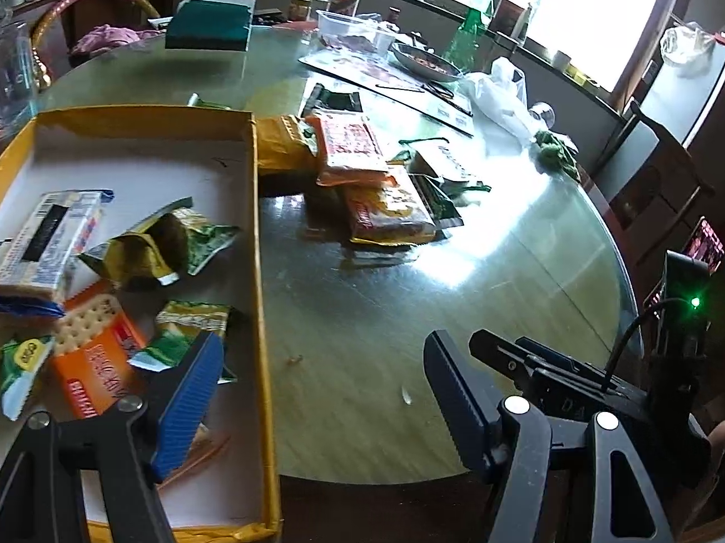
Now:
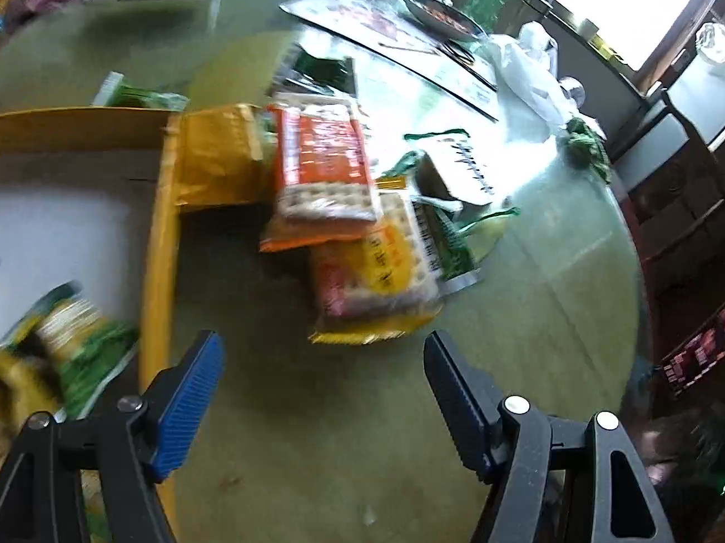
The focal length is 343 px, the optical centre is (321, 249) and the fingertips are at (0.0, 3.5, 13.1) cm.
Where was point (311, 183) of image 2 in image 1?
[344, 152]
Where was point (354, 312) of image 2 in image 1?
[377, 226]
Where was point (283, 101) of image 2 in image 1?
[318, 113]
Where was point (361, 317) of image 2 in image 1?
[382, 230]
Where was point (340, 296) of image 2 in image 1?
[367, 216]
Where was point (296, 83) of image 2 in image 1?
[320, 108]
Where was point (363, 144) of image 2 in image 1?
[375, 136]
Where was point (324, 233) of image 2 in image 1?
[355, 178]
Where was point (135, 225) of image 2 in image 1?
[222, 182]
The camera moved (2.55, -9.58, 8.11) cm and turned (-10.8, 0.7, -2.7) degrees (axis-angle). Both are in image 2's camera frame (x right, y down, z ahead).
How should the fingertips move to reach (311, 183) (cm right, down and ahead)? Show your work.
In image 1: (344, 152)
Lens distortion: small
Without the rotation = (344, 152) rotated by (10.8, -0.7, 2.7) degrees = (348, 79)
Shift in y = 79 − 183 = -104 px
Pixels from centre = 79 − 249 = -170 px
Depth = (focal length × move down − pixels from centre × move ahead) / shift = (343 × (-9.58) − (-170) × 8.11) / (-104) = (-3285.94 − (-1378.7)) / (-104) = -1907.24 / (-104) = 18.3 cm
Right of the camera = (x − centre x) × depth / focal length = (311 − 321) × 18.3 / 343 = -0.5 cm
Down from the camera = (y − centre y) × depth / focal length = (183 − 249) × 18.3 / 343 = -3.5 cm
Offset = (right, down, depth) − fingertips = (-0.5, -3.5, 18.3) − (0.0, 3.5, 13.1) = (-0.5, -7.0, 5.2) cm
Would the fingertips close on that exact spot? no
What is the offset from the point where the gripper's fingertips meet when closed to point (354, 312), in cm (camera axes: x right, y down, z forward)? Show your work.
In image 1: (377, 226)
Lens distortion: small
Without the rotation = (377, 226) rotated by (10.8, -0.7, 2.7) degrees = (377, 162)
Shift in y = 162 − 312 = -150 px
Pixels from centre = 162 − 249 = -87 px
Depth = (focal length × move down − pixels from centre × move ahead) / shift = (343 × (-9.58) − (-87) × 8.11) / (-150) = (-3285.94 − (-705.57)) / (-150) = -2580.37 / (-150) = 17.2 cm
Right of the camera = (x − centre x) × depth / focal length = (354 − 321) × 17.2 / 343 = 1.7 cm
Down from the camera = (y − centre y) × depth / focal length = (312 − 249) × 17.2 / 343 = 3.2 cm
Offset = (right, down, depth) − fingertips = (1.7, 3.2, 17.2) − (0.0, 3.5, 13.1) = (1.7, -0.3, 4.1) cm
Would the fingertips close on that exact spot? no
